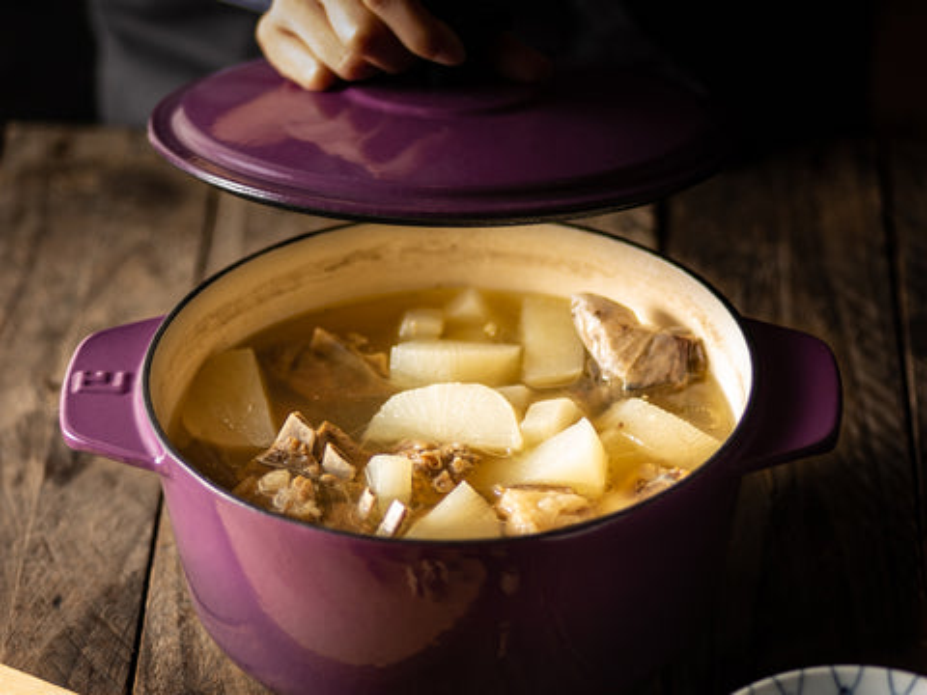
Which is larger in absolute terms, the meat chunk at pixel (634, 346) or the pot lid at pixel (443, 145)?
the pot lid
Which item takes up more length in the real world, the daikon radish chunk at pixel (449, 417) or the pot rim at pixel (460, 541)?
the pot rim
How far back from the lens is the pot lid at pixel (443, 145)?
0.669 m
